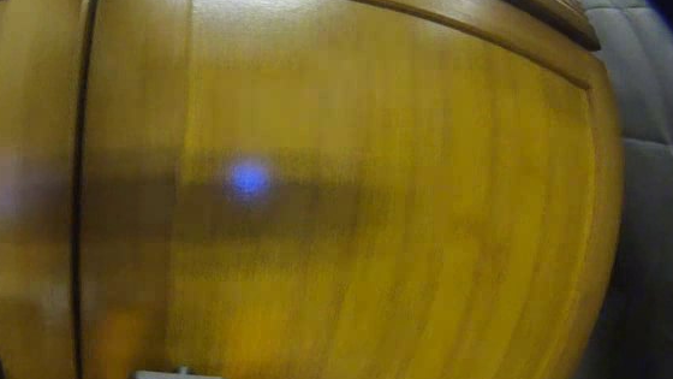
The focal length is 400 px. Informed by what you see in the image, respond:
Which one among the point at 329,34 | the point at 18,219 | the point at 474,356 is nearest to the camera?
the point at 18,219

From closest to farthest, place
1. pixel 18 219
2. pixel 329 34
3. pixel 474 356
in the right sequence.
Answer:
1. pixel 18 219
2. pixel 329 34
3. pixel 474 356

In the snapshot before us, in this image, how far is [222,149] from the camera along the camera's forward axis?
117mm

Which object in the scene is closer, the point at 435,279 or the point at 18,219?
the point at 18,219

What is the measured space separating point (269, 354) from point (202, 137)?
8.9 cm

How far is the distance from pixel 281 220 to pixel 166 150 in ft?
0.146

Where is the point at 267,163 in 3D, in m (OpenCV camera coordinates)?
(-0.022, -0.009, 0.122)

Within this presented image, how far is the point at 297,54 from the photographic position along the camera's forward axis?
124 millimetres

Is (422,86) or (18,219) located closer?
(18,219)

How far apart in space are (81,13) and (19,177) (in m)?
0.066

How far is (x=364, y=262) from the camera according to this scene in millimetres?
137

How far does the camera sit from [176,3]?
4.20 inches

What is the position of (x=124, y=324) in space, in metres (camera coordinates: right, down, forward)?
(-0.069, 0.051, 0.106)

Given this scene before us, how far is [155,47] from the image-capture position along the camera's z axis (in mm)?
106

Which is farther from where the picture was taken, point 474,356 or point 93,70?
point 474,356

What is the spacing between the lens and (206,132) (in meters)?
0.114

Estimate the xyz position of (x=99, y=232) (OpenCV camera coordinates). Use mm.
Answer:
(-72, 14, 102)

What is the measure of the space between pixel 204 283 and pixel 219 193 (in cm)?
3.4

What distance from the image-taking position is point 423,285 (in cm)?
14.7

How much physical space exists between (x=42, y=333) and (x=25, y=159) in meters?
0.071

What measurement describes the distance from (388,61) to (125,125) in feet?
0.312

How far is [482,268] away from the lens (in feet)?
0.517

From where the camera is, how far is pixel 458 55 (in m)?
0.149
